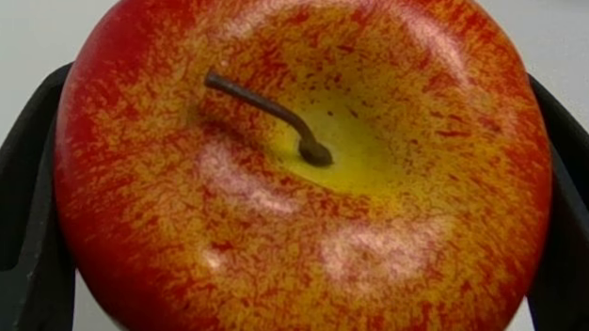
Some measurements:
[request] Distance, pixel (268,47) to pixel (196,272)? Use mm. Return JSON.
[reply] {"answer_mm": 31}
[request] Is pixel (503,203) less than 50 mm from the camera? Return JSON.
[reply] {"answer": false}
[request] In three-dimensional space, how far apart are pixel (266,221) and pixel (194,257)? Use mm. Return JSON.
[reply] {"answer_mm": 10}
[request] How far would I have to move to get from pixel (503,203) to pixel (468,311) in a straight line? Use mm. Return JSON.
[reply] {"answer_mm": 15}
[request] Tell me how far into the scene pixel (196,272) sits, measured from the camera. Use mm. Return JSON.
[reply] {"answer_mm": 72}
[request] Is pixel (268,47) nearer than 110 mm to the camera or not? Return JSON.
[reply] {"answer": true}
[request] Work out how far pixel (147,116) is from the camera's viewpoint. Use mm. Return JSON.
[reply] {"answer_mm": 77}
